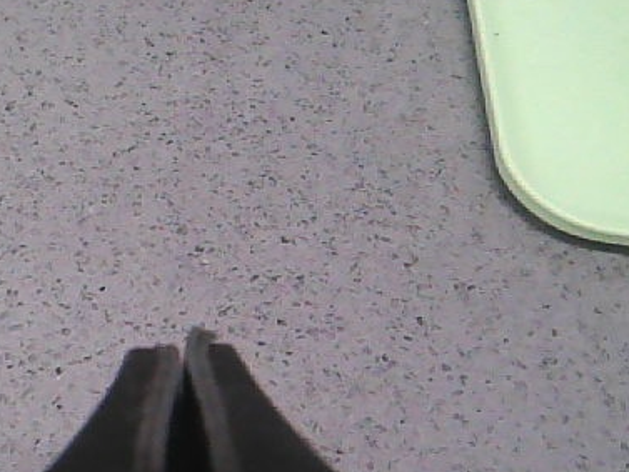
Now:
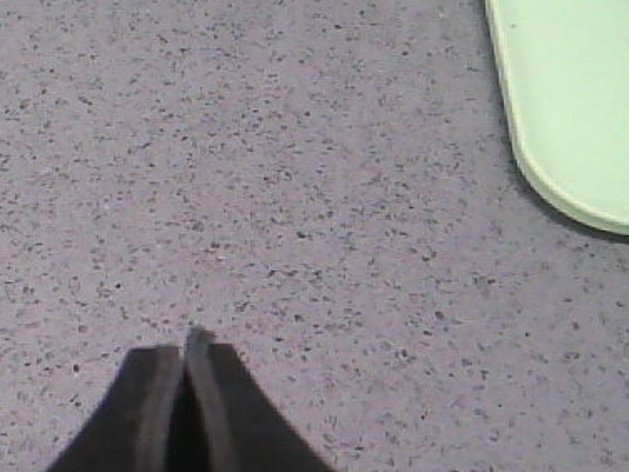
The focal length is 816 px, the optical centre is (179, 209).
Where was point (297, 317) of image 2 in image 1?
[280, 321]
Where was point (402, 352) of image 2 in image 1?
[383, 357]
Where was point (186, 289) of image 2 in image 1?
[169, 292]
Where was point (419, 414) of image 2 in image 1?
[399, 418]
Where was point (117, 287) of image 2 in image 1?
[101, 290]
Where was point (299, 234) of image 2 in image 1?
[282, 239]
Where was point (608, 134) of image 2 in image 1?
[588, 142]
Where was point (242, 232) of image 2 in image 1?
[226, 236]
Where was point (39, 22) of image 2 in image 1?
[25, 23]
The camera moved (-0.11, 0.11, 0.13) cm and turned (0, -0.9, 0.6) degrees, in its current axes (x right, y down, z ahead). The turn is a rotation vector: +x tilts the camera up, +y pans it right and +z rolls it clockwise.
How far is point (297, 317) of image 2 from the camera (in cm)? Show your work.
In image 1: (280, 321)
Lens distortion: small
With the camera's turn undone = (280, 321) rotated by (0, 0.9, -0.6) degrees = (294, 320)
Disparity in x = 294 - 297 = -3 px, too small to triangulate
Estimated depth: about 26.9 cm
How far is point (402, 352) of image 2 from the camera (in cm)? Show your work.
In image 1: (383, 357)
Lens distortion: small
With the camera's turn undone = (383, 357) rotated by (0, 0.9, -0.6) degrees = (398, 355)
Disparity in x = 398 - 402 = -4 px, too small to triangulate
Estimated depth: about 26.6 cm
